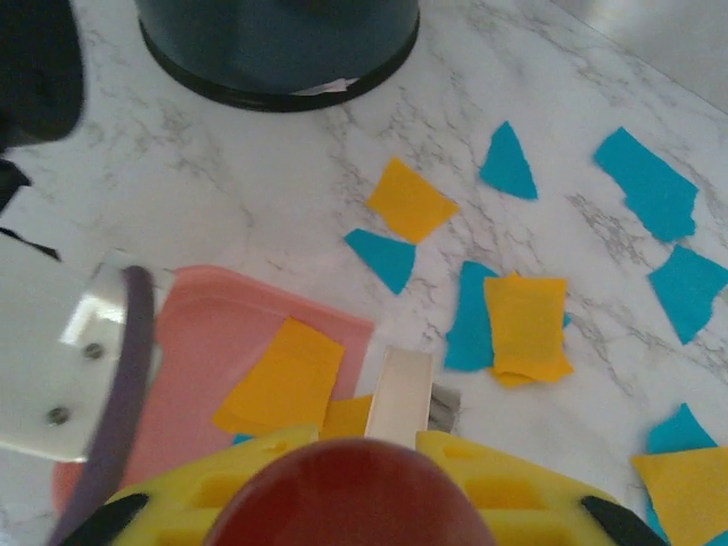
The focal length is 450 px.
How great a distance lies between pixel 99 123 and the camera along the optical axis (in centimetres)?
32.1

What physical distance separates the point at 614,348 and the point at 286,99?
0.923ft

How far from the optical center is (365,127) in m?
0.336

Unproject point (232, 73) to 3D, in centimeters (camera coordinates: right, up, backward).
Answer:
(-9.2, 14.3, -31.3)

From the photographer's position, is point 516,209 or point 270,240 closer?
point 270,240

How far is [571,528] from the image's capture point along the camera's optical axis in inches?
2.25

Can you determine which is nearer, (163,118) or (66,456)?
(66,456)

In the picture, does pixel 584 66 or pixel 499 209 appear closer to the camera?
pixel 499 209

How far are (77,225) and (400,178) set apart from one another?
0.218m

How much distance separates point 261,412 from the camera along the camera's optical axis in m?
0.249

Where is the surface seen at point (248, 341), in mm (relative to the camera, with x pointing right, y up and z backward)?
(-68, -39, -265)

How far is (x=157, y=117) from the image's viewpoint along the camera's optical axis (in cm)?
32.7

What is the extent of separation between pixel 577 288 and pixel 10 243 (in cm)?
29.5

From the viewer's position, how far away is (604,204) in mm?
322

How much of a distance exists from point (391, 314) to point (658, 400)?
16.9cm

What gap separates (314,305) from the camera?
0.277 meters

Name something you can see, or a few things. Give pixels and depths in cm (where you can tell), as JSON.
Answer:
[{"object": "dustpan", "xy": [195, 364], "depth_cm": 25.7}, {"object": "red-handled brush", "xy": [400, 393]}]

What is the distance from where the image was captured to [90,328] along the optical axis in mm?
133
